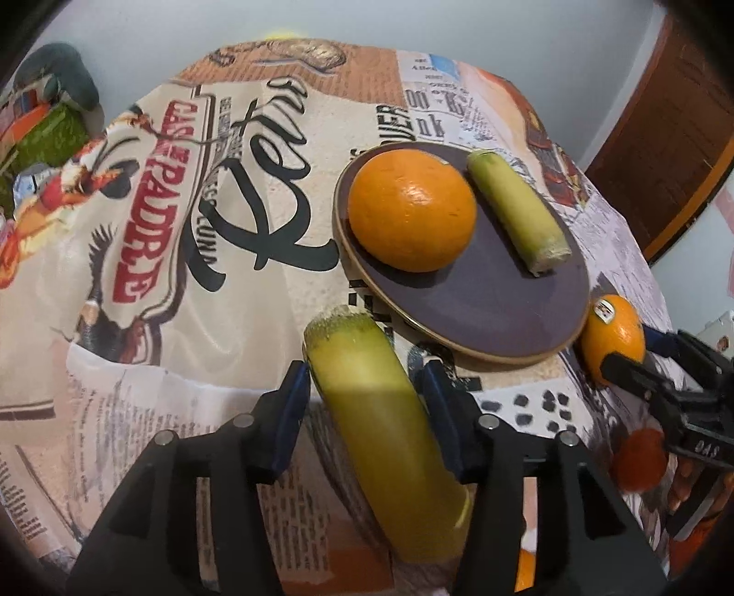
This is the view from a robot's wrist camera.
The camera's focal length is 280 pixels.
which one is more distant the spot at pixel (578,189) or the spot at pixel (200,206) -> spot at pixel (578,189)
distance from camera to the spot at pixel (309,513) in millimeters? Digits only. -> 90
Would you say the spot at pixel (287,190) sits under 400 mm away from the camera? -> yes
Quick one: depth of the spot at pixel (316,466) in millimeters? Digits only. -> 102
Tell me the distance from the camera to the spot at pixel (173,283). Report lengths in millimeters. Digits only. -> 127
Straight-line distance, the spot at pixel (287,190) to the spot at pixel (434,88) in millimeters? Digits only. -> 329
